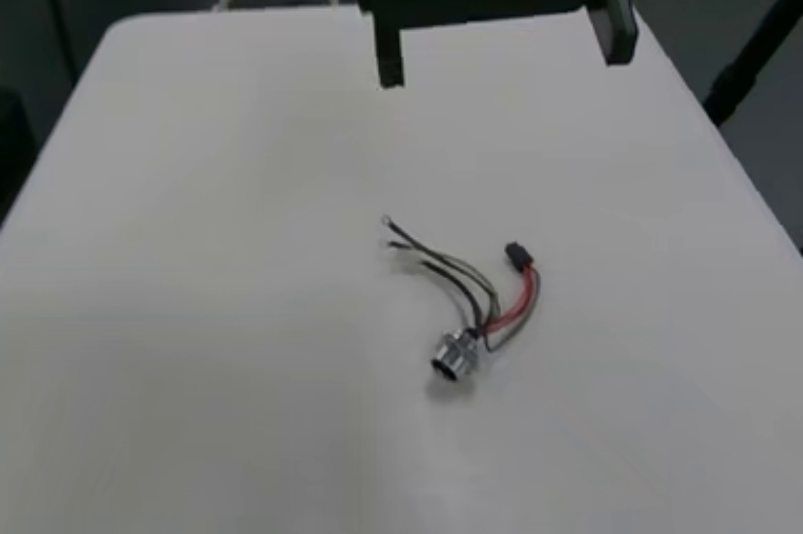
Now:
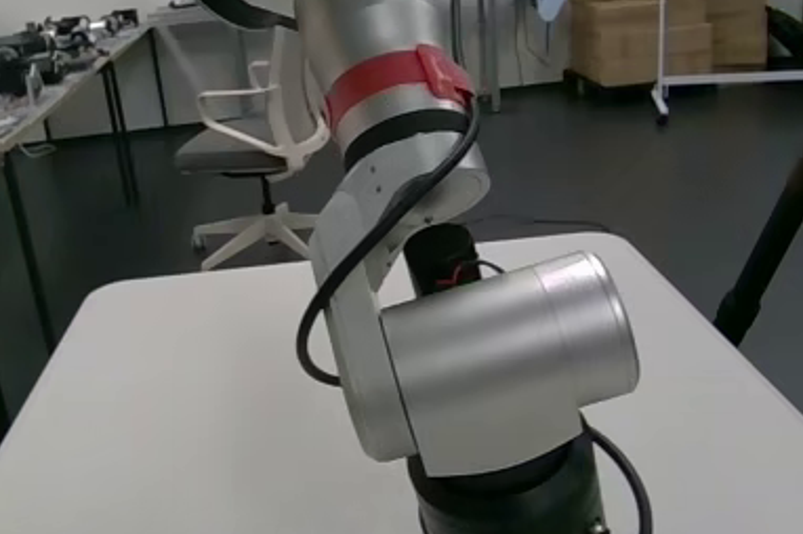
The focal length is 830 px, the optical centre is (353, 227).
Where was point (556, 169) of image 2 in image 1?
out of view
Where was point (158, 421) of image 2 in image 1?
[175, 152]
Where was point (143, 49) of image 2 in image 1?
out of view
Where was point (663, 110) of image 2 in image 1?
out of view
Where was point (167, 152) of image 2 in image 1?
out of view
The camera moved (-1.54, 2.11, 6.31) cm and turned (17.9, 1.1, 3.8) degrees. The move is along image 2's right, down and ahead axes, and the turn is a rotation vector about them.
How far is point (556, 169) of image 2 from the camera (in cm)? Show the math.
In image 1: out of view, so can't triangulate
Depth: about 384.2 cm
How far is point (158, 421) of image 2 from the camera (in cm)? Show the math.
In image 1: (175, 152)
Lens distortion: small
Without the rotation = (175, 152) rotated by (-17.9, -1.1, -3.8) degrees = (158, 428)
Parallax in y = 428 - 421 = 7 px, too small to triangulate
Depth: about 78.7 cm
